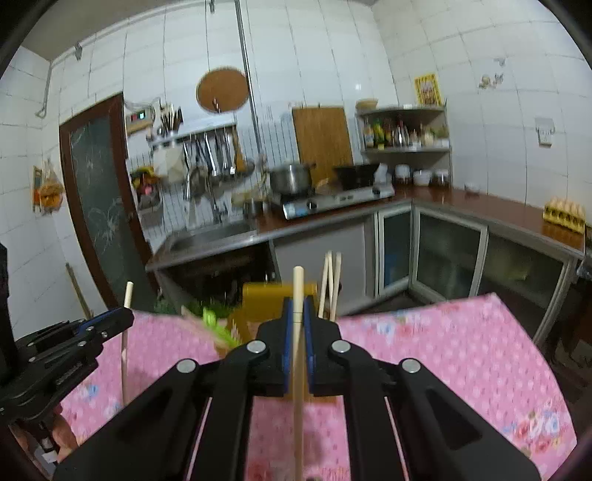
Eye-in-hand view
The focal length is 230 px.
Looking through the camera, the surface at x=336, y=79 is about 144.5 cm away.
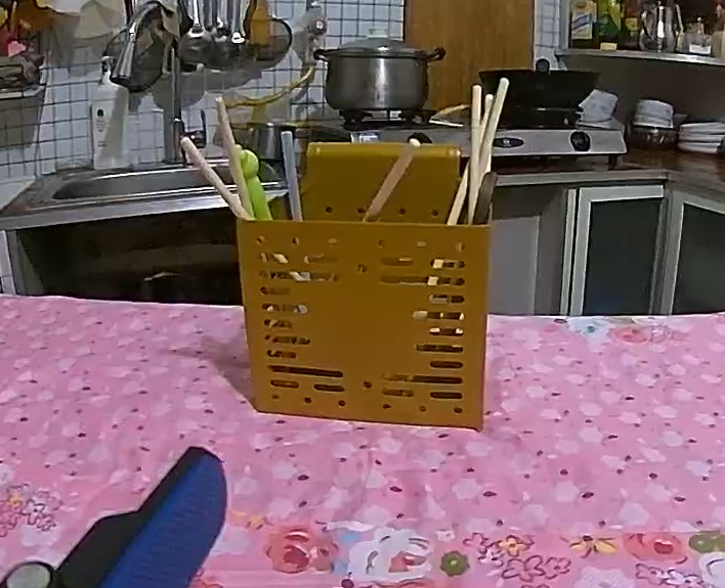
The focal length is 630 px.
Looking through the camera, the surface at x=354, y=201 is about 43.0 cm away.
